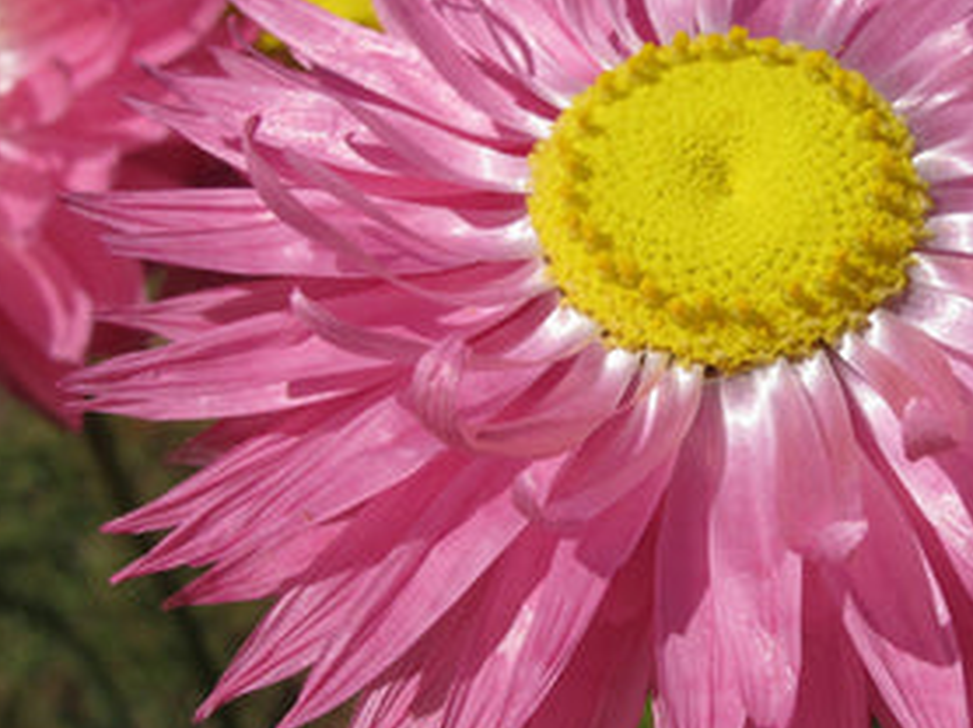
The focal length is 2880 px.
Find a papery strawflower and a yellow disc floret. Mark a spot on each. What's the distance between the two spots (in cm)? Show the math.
Papery strawflower: pixel (733, 323), depth ≈ 11.7 cm
Yellow disc floret: pixel (726, 201), depth ≈ 11.7 cm
Gap across the image ≈ 0.5 cm
Depth gap = 11.7 - 11.7 = 0.0 cm
Straight-line distance = √(gap across the image² + depth gap²) = √(0.5² + 0.0²) = 0.5 cm
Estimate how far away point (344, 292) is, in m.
0.115
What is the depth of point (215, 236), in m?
0.114
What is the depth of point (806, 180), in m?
0.118
